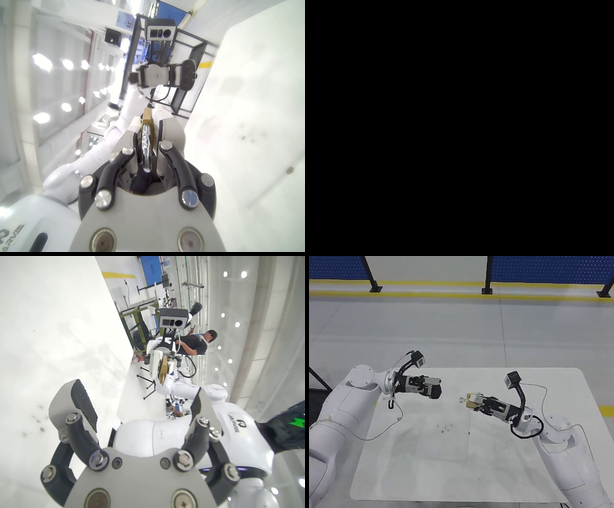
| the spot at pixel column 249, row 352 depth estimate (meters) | 4.05 |
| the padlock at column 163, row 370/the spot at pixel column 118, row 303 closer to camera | padlock at column 163, row 370 |
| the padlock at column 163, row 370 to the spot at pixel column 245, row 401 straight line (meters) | 6.65 |
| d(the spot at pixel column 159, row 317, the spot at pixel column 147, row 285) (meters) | 6.21 |
